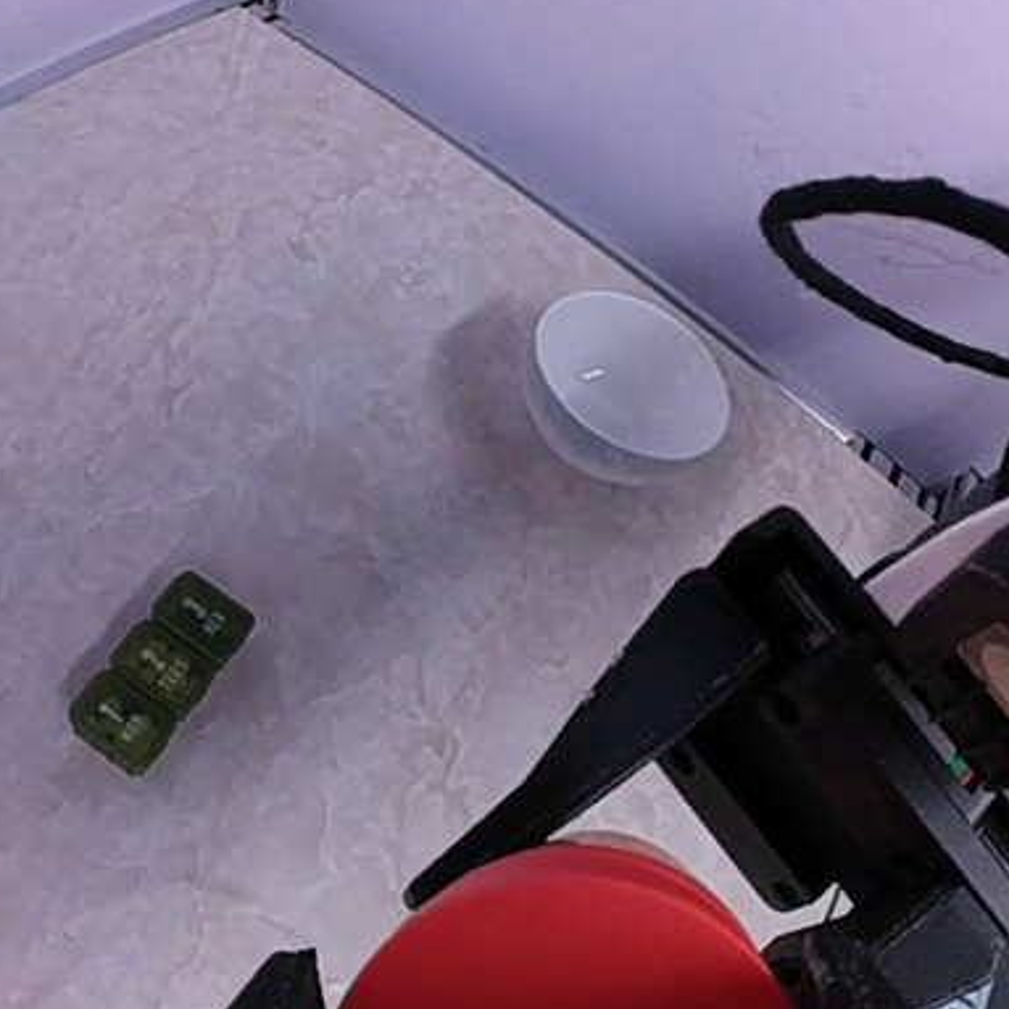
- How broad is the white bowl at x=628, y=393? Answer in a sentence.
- I'd say 0.115 metres.
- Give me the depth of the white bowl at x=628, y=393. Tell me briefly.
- 0.530 metres or so.
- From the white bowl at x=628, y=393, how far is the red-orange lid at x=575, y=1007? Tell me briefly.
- Around 0.467 metres.
